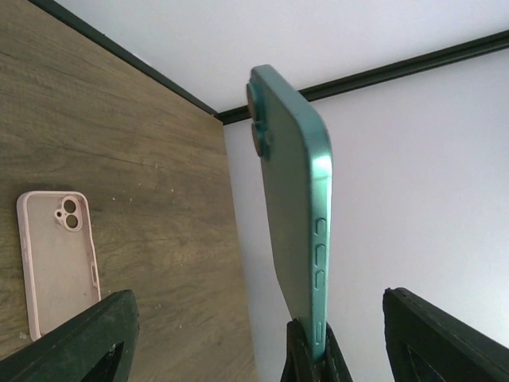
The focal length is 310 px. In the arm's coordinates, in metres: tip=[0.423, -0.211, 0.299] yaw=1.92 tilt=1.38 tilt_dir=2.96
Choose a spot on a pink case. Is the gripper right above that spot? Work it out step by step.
Pink case: pixel (57, 267)
Where the gripper would land: left of the picture
Offset right in the picture ≈ 0.126 m
Offset up in the picture ≈ 0.092 m
Picture right, in the arm's axes = (cos(yaw), sin(yaw)) = (cos(1.92), sin(1.92)) = (-0.342, 0.940)
Picture up, in the arm's axes = (-sin(yaw), cos(yaw)) = (-0.940, -0.342)
Move = offset right × picture right + offset up × picture up = 0.126 × (-0.342, 0.940) + 0.092 × (-0.940, -0.342) = (-0.130, 0.087) m
Goal = tip + move = (0.423, -0.211) + (-0.130, 0.087) = (0.293, -0.124) m
Length of the move = √((-0.130)² + 0.087²) = 0.156 m
Lined up (within 0.02 m)? 0.156 ≥ 0.02, so no
